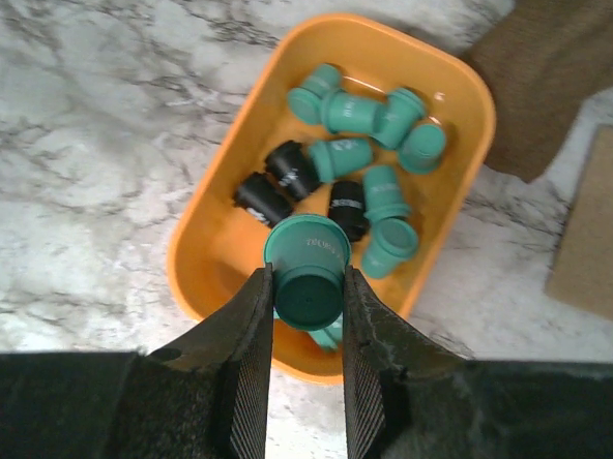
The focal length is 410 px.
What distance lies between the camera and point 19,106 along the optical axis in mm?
370

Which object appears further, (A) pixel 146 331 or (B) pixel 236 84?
(B) pixel 236 84

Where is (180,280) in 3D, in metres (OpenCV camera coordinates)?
(-0.085, 0.035, 0.277)

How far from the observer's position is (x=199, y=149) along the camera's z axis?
354mm

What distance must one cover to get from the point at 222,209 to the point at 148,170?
87mm

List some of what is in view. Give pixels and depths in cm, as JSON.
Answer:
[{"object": "loose capsules", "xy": [346, 114], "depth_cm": 30.5}, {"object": "basket", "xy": [206, 244], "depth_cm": 31.9}]

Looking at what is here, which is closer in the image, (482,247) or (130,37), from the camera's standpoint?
(482,247)

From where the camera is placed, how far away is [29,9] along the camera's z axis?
0.383 metres

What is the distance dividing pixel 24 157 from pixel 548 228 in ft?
1.490

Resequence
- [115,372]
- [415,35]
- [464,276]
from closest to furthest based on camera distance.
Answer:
[115,372] < [464,276] < [415,35]

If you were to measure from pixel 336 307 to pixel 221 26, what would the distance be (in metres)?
0.326

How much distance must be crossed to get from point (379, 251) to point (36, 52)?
36.1 centimetres

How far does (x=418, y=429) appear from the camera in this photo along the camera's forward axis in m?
0.052

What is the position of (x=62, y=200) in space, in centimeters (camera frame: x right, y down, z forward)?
(-21.2, -2.6, 35.6)

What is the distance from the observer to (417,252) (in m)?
0.288

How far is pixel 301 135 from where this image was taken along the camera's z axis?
0.344 m

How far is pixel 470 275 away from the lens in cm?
32.5

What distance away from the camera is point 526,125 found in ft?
0.999
